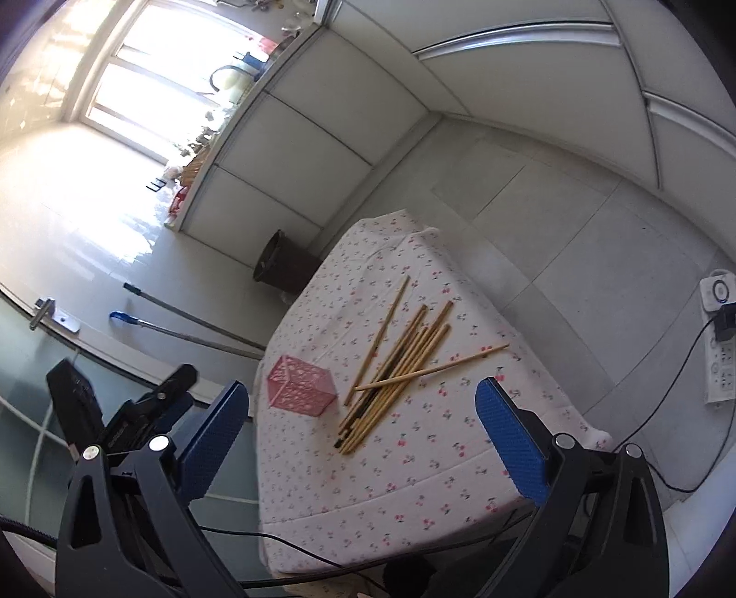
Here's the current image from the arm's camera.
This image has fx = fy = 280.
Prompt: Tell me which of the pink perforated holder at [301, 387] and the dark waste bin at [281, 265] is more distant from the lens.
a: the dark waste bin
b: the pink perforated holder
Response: a: the dark waste bin

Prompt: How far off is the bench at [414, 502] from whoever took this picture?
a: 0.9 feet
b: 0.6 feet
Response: a: 0.9 feet

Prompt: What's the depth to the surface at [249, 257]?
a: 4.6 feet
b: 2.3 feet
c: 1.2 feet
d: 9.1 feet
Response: a: 4.6 feet

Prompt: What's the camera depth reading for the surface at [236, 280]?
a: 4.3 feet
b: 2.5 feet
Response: a: 4.3 feet

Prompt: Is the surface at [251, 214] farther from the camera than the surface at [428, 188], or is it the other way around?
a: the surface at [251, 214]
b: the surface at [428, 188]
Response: a: the surface at [251, 214]

